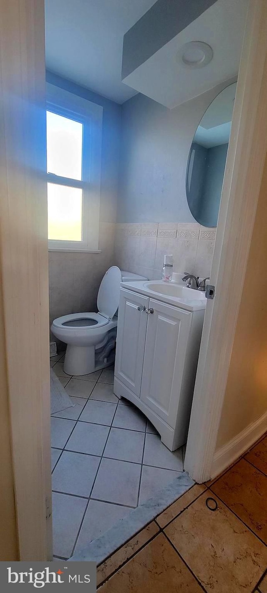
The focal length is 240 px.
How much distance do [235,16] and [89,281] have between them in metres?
1.88

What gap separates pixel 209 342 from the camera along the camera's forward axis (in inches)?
39.0

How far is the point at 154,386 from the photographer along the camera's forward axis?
1.36 m

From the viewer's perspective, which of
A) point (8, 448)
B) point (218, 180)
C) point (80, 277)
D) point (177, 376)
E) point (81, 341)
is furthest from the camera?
point (80, 277)

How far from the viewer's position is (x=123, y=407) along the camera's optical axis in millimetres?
1623

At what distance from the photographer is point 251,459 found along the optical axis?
4.28 feet

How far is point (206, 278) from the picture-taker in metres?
1.47

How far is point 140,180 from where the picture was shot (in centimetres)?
203

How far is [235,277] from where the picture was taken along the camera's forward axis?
3.03 ft

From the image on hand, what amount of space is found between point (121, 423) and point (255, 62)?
1739mm

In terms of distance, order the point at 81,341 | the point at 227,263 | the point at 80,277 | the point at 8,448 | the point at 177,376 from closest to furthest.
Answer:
1. the point at 8,448
2. the point at 227,263
3. the point at 177,376
4. the point at 81,341
5. the point at 80,277

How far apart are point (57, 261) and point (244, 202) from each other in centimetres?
164

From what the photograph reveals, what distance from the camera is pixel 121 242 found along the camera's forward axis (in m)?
2.30

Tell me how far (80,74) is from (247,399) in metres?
2.52

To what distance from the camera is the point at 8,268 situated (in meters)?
0.44

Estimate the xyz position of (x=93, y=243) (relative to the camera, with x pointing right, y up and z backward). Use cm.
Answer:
(-38, 50, -229)

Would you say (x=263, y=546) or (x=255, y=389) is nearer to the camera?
(x=263, y=546)

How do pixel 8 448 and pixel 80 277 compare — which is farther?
pixel 80 277

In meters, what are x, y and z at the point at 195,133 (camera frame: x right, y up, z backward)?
(0.40, 1.04, -1.54)

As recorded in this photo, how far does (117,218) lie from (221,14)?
1.49 meters

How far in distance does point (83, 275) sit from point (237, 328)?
158 centimetres

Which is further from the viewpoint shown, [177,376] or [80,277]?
[80,277]

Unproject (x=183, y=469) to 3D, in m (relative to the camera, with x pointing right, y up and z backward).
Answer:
(0.25, -0.86, -1.20)
